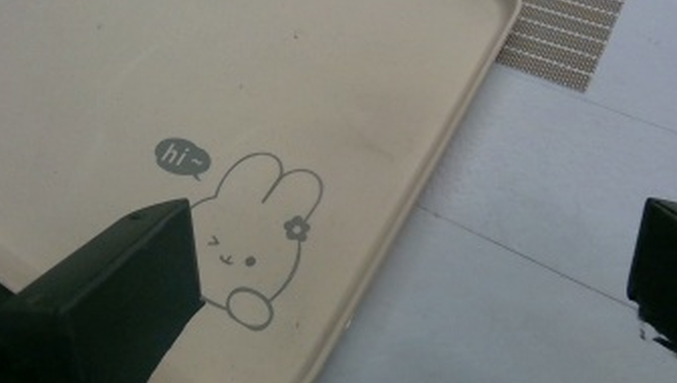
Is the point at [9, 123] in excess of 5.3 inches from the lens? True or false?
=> True.
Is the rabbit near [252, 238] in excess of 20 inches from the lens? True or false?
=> False.
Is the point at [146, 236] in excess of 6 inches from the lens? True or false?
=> False.
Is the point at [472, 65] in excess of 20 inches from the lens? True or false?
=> False.
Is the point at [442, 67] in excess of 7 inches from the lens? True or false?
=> True.
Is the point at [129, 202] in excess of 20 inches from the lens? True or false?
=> False.
